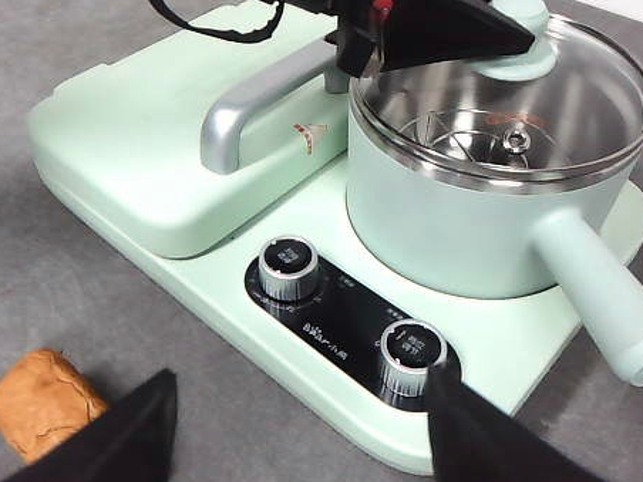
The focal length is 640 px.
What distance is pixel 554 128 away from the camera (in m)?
0.384

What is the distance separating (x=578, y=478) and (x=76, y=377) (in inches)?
11.88

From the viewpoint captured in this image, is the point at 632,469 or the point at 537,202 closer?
the point at 537,202

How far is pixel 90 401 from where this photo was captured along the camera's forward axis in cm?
32.4

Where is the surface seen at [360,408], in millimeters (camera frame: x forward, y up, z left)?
(315, -82, -19)

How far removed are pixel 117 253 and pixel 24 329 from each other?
7.9cm

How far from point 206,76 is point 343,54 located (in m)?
0.151

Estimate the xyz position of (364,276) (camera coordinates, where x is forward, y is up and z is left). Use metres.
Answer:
(0.372, -0.021, -0.025)

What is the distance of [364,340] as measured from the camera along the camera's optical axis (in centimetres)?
34.0

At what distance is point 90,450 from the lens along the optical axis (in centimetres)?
8.9

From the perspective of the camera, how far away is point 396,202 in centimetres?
33.6

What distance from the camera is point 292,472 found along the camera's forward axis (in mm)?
348

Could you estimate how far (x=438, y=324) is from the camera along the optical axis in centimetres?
35.0

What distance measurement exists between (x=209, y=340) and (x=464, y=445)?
0.321m

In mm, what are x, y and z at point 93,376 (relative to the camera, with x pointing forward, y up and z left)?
(386, -82, 138)

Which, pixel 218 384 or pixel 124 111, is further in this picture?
pixel 124 111

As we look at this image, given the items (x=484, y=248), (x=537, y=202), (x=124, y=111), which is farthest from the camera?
(x=124, y=111)

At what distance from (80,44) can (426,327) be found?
0.500 m

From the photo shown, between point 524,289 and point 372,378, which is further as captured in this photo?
point 524,289

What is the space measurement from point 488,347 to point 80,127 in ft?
0.931

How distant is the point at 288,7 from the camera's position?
1.694 feet

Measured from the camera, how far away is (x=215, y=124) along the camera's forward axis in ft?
1.194

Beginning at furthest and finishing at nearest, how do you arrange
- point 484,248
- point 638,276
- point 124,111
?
point 638,276 → point 124,111 → point 484,248
